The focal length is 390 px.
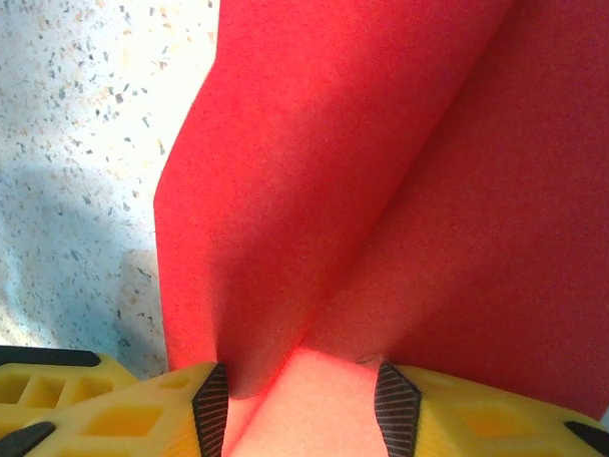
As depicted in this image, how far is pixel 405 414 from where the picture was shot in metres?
0.077

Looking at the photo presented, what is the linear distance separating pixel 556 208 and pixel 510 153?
0.012 metres

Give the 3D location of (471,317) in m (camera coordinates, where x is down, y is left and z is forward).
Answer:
(0.017, -0.033, 0.077)

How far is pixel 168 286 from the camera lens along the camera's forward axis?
113 mm

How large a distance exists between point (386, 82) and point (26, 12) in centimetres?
12.6

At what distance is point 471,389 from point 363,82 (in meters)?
0.061

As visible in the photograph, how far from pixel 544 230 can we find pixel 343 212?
36 millimetres

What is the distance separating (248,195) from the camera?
0.295ft

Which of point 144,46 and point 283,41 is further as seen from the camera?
point 144,46

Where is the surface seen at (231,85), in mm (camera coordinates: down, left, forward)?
(-32, 16, 87)

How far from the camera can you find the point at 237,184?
3.59 inches

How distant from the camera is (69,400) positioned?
0.109 metres

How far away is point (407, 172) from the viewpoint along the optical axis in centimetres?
7.6

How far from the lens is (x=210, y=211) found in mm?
97

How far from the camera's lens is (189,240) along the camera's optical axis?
10.3 cm

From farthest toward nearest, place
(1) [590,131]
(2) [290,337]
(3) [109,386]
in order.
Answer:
(3) [109,386]
(2) [290,337]
(1) [590,131]

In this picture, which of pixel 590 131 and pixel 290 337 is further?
pixel 290 337

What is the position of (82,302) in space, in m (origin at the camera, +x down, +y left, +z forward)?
(0.029, 0.088, 0.153)

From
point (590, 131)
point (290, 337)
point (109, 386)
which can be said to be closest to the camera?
point (590, 131)

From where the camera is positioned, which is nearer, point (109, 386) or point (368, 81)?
point (368, 81)

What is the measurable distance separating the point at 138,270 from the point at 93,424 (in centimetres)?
7.1

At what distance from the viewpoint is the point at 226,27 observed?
87 millimetres

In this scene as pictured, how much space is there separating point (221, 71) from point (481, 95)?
5.5cm
